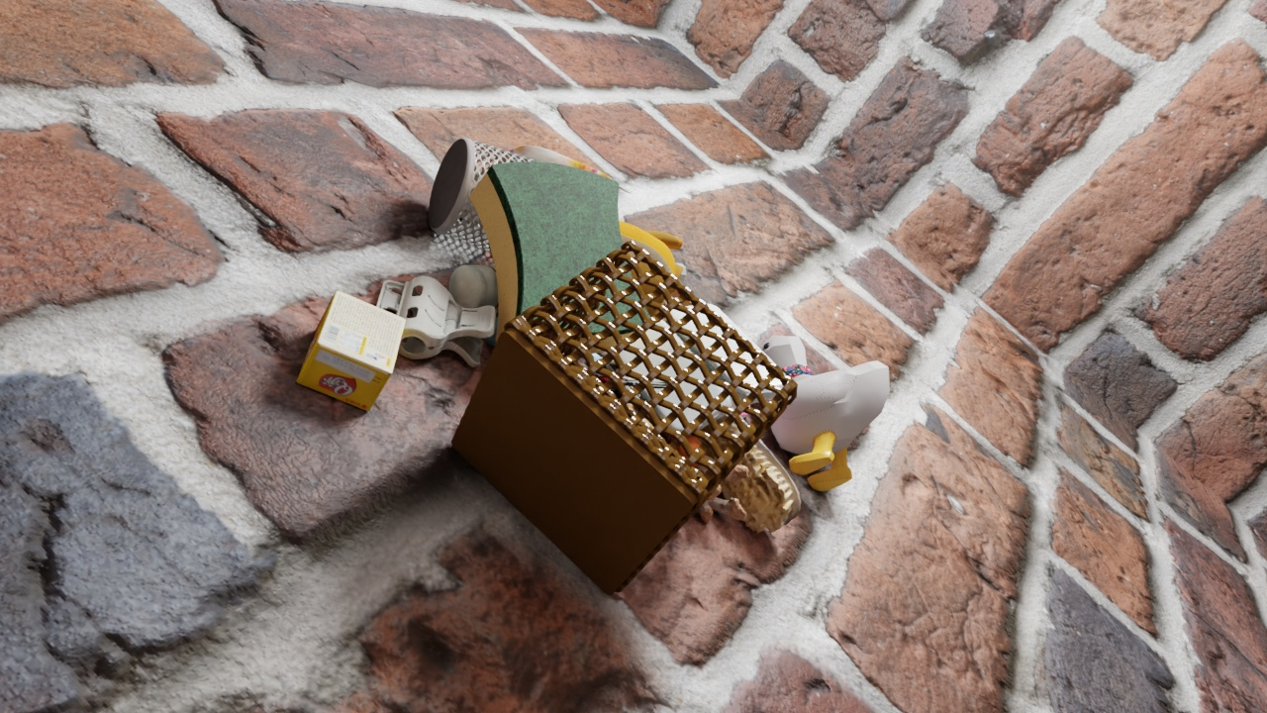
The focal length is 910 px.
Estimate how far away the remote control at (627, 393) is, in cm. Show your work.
Edge pixels: (627, 370), (636, 414)
Actual size across the view ~ 6.1 cm
Size in the image = sqrt((636 - 627)**2 + (414 - 370)**2) = 45 px
Depth = focal length * actual size / size in the image = 910 * 6.1 / 45 = 123.4 cm
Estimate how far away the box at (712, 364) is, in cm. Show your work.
Edge pixels: (673, 332), (760, 414)
Actual size across the view ~ 16.2 cm
Size in the image = sqrt((760 - 673)**2 + (414 - 332)**2) = 120 px
Depth = focal length * actual size / size in the image = 910 * 16.2 / 120 = 122.8 cm
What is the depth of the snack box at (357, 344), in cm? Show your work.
Edge pixels: (372, 304), (333, 398)
Actual size across the view ~ 11.0 cm
Size in the image = sqrt((372 - 333)**2 + (398 - 304)**2) = 102 px
Depth = focal length * actual size / size in the image = 910 * 11.0 / 102 = 98.1 cm
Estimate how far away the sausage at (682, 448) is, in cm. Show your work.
Edge pixels: (639, 396), (702, 455)
Actual size across the view ~ 11.5 cm
Size in the image = sqrt((702 - 639)**2 + (455 - 396)**2) = 86 px
Depth = focal length * actual size / size in the image = 910 * 11.5 / 86 = 121.7 cm
